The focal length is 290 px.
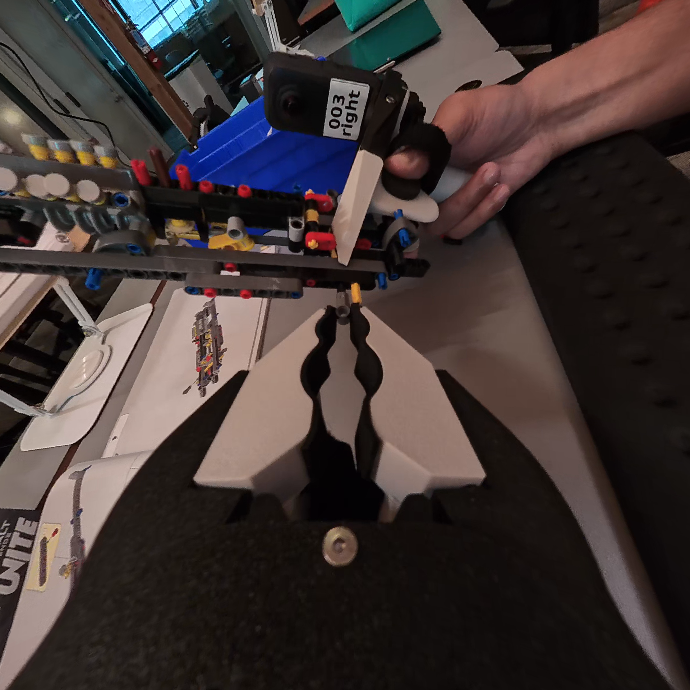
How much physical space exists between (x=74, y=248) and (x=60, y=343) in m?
2.39

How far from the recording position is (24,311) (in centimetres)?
31.8

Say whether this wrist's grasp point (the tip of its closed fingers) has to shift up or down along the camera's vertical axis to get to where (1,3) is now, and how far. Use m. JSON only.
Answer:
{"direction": "up", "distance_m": 3.760}

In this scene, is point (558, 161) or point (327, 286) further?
point (558, 161)

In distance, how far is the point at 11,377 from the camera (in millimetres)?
1782

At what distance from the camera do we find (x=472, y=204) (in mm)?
208

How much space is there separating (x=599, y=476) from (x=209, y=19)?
721.6 centimetres

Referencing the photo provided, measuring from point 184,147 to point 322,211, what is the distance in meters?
5.79

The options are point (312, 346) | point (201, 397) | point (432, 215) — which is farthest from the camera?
point (201, 397)

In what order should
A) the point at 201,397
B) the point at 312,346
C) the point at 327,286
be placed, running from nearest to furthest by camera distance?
the point at 312,346, the point at 327,286, the point at 201,397

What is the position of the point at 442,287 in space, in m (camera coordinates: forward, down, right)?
(0.243, -0.048, 0.082)

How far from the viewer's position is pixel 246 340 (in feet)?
1.03

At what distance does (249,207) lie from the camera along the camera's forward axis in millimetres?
135

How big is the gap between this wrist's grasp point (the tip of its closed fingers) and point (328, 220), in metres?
0.06

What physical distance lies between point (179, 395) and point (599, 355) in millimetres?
354

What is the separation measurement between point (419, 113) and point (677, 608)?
32.4 centimetres

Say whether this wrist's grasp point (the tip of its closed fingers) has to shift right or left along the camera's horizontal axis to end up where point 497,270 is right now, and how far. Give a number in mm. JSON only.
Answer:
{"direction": "right", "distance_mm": 120}

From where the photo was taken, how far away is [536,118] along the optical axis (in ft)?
0.67

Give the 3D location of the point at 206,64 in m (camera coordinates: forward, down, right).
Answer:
(4.172, -4.048, -1.992)

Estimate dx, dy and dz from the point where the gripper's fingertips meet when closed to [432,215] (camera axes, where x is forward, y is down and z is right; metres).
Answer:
(0.025, -0.065, 0.054)

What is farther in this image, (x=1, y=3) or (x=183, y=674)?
(x=1, y=3)

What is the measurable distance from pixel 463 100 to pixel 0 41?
224.52 inches

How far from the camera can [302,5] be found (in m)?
2.86

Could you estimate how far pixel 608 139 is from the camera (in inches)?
8.80

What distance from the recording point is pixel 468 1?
0.81 metres

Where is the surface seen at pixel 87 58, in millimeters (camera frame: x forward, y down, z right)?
(3898, -3864, -3462)

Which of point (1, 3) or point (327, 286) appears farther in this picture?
point (1, 3)
